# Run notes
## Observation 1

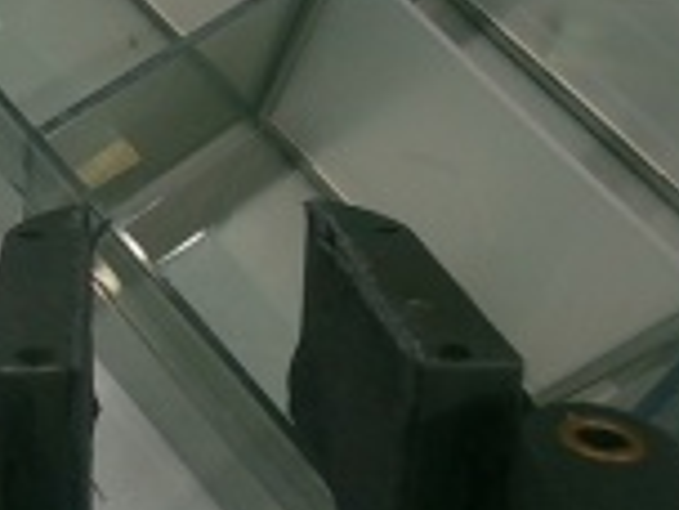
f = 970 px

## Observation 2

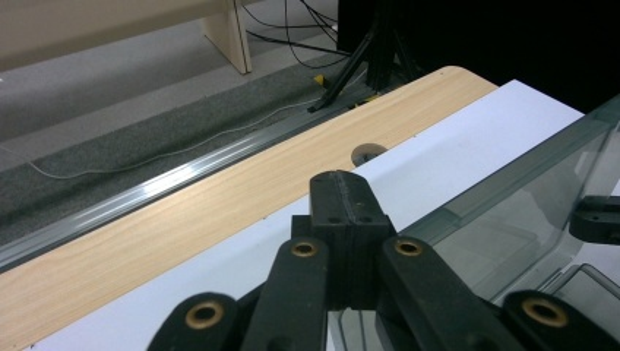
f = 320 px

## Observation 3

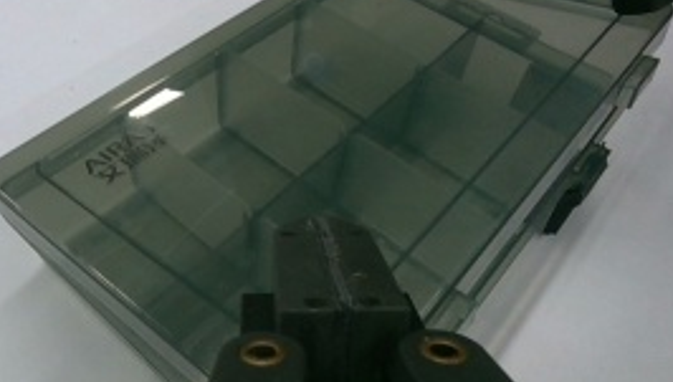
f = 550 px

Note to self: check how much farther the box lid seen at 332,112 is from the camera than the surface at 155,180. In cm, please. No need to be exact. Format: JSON {"result_cm": 3}
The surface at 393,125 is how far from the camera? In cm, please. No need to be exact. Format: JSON {"result_cm": 22}
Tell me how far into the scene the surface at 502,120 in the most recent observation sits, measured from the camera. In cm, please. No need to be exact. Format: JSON {"result_cm": 21}
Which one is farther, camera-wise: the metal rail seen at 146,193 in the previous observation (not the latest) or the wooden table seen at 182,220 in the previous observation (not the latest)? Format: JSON {"result": "metal rail"}
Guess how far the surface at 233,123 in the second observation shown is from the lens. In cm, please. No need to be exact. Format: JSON {"result_cm": 140}
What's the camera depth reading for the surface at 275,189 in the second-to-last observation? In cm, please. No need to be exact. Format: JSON {"result_cm": 35}
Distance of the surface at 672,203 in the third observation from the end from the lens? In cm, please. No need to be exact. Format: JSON {"result_cm": 18}
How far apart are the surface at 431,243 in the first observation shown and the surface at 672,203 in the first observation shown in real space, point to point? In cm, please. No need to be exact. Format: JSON {"result_cm": 6}
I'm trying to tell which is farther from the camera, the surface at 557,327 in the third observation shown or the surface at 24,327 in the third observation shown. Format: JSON {"result": "surface at 557,327 in the third observation shown"}
